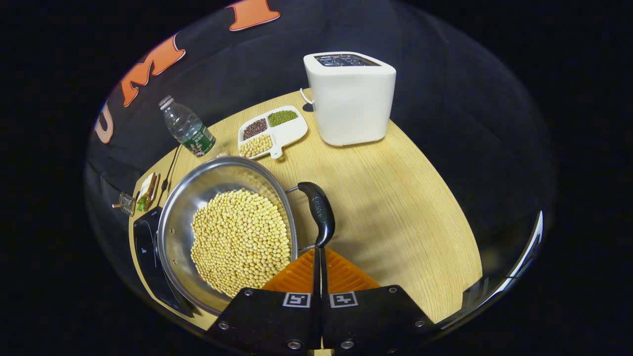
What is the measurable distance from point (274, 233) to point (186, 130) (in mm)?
246

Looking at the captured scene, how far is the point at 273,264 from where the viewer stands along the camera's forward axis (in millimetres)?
171

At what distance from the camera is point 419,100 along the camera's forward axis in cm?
46.6

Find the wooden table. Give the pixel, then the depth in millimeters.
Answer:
(415,207), 187 millimeters

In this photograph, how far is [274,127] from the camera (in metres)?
0.30

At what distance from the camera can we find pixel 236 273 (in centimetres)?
16.9

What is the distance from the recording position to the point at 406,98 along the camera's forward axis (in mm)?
501

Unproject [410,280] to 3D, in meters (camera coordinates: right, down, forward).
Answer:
(0.117, 0.141, 0.135)

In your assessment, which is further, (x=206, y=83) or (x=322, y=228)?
(x=206, y=83)

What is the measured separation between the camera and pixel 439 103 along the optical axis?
1.319 feet

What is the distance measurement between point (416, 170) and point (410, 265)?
0.527ft

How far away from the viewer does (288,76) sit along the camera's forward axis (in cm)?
41.4

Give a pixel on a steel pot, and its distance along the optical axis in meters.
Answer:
[183,217], 0.207 meters

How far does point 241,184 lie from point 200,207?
0.11 m

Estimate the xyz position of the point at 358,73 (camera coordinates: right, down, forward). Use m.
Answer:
(0.049, -0.145, 0.140)

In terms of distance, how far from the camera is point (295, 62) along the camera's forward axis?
1.218ft

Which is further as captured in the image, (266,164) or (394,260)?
(266,164)

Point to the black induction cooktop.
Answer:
[143, 249]

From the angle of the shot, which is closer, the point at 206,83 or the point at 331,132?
the point at 331,132

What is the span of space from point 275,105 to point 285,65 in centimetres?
17.5

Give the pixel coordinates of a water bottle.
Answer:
(187, 128)

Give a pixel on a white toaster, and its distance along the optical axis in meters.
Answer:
(350,96), 0.172 meters
